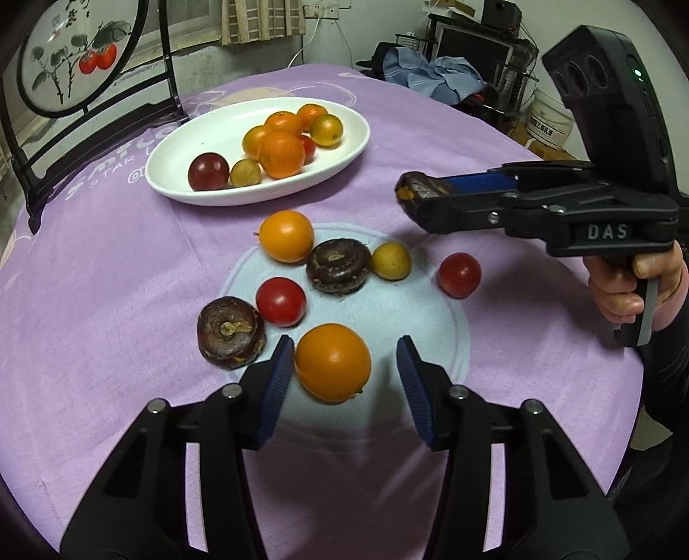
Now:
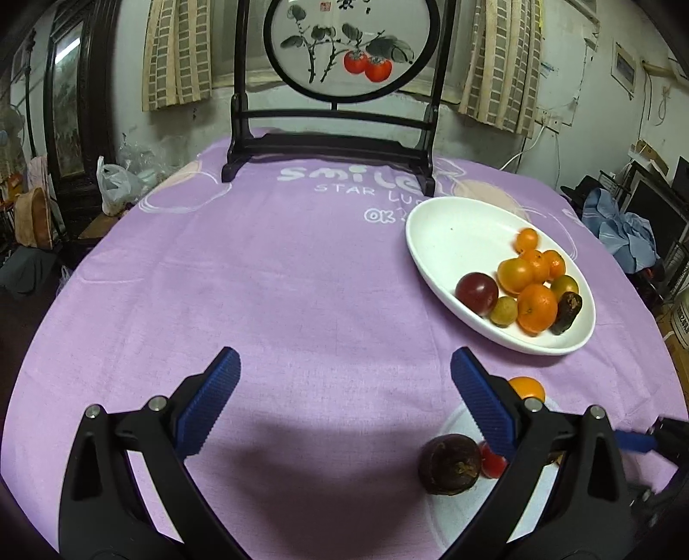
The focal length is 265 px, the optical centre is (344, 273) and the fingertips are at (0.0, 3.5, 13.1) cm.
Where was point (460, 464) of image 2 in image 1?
[226, 325]
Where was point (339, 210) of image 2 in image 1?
[109, 189]
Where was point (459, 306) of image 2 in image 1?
[196, 195]
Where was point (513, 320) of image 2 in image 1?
[262, 177]
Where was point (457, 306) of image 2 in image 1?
[194, 197]
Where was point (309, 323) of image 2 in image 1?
[97, 288]
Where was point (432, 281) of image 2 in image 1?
[167, 193]
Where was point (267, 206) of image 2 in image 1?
[60, 226]
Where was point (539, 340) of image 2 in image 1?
[294, 178]
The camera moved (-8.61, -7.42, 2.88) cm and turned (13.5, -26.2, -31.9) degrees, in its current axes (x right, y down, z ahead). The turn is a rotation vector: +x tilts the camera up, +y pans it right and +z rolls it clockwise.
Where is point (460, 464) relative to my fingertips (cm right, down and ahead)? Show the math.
In image 1: (226, 325)
Lens distortion: too large to triangulate
Depth ≈ 11.5 cm
Right of the camera ≈ 6.8 cm
Down from the camera ≈ 11.3 cm
From the fingertips = (right, down, depth) − fingertips = (6.8, 11.3, 11.5) − (0.0, 3.5, 13.1) = (6.8, 7.8, -1.6) cm
Is that point where the fingertips would close? no
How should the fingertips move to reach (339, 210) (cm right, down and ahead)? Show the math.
In image 1: (109, 189)
Lens distortion: too large to triangulate
Depth ≈ 33.4 cm
Right of the camera ≈ -0.6 cm
Down from the camera ≈ -8.2 cm
From the fingertips = (right, down, depth) − fingertips = (-0.6, -8.2, 33.4) − (0.0, 3.5, 13.1) = (-0.6, -11.7, 20.3) cm
Is that point where the fingertips would close? no
